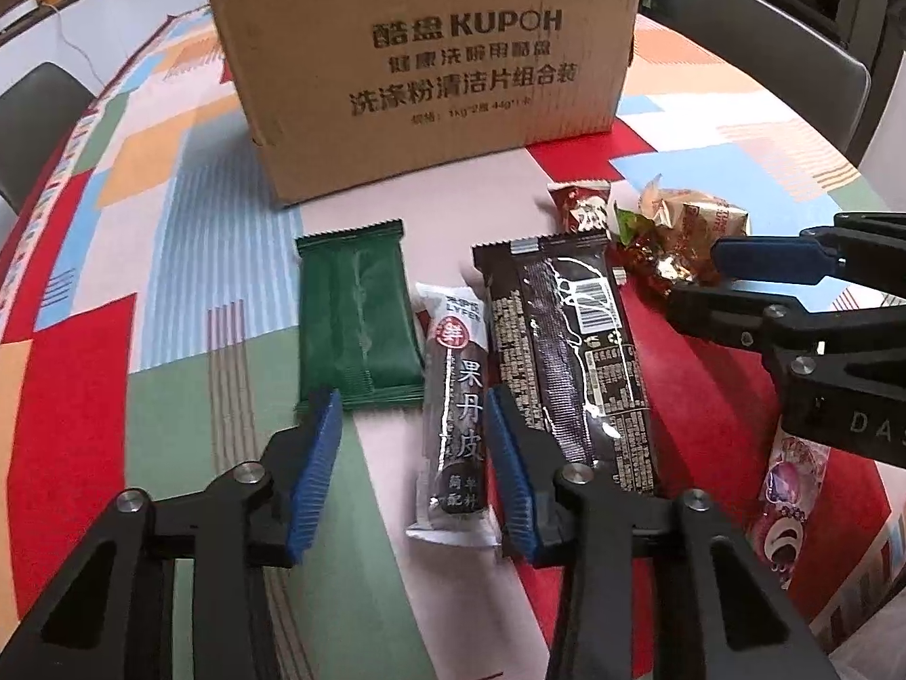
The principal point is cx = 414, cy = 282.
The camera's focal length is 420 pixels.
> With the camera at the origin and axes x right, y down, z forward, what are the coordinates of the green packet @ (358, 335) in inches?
(-0.9, 0.7, 6.6)
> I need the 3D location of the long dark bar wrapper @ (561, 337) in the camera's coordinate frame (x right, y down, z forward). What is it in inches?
(2.2, 0.7, 5.8)
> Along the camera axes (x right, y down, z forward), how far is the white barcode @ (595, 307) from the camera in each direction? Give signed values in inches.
(2.8, 0.3, 5.9)
